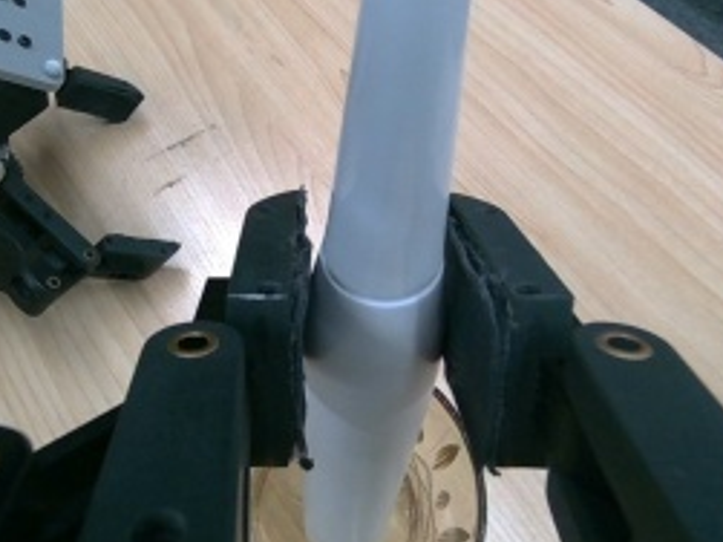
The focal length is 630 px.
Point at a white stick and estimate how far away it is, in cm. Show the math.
Location: (373, 321)
Edges: (333, 198), (445, 208)
Apparent span = sqrt((445 - 333)^2 + (208 - 198)^2) = 112 px
Physical span: about 1.5 cm
Distance from the camera = focal length * physical span / apparent span = 630 * 1.5 / 112 = 8.4 cm
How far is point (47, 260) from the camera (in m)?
0.247
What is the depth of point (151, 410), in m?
0.060
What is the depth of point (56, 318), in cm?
29.1
